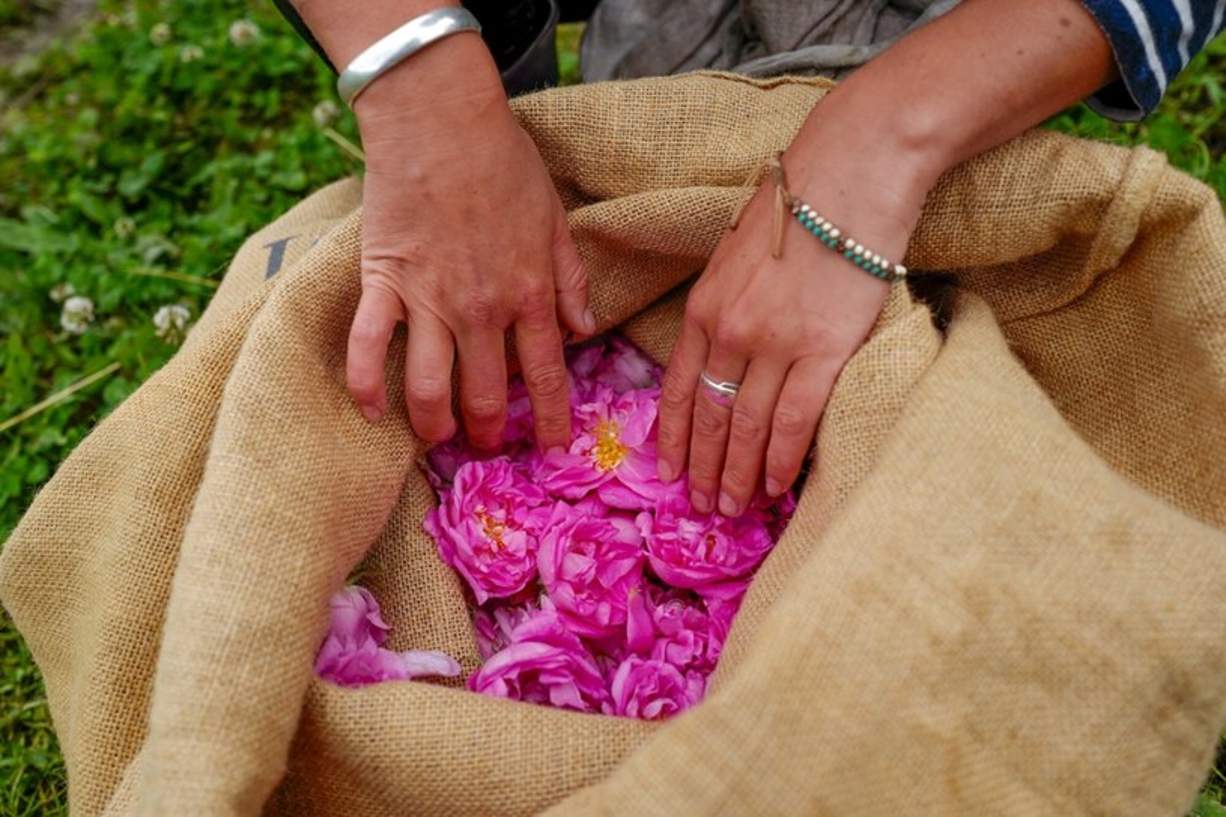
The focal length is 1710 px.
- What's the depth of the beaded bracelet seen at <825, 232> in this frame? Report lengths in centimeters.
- Looks like 63.3 centimeters.
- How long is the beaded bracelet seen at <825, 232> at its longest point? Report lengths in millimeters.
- 64 millimeters, roughly.
